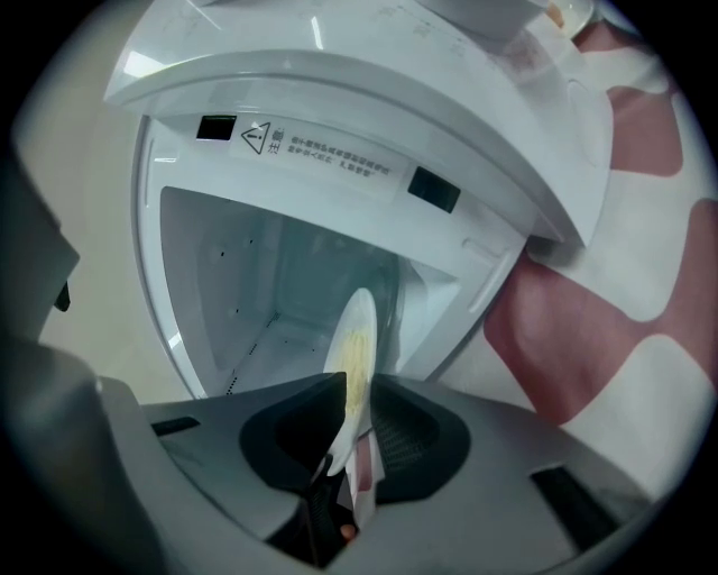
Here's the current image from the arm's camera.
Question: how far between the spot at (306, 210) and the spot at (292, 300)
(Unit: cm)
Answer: Best guess: 35.1 centimeters.

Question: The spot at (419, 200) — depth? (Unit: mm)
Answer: 57 millimeters, roughly.

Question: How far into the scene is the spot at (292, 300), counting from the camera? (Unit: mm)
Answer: The camera is 384 millimeters from the spot at (292, 300).

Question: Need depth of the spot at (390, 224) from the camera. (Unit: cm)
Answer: Its depth is about 6.2 centimeters.

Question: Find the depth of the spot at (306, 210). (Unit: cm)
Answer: 6.2 centimeters, roughly.

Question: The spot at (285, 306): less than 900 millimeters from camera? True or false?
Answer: True

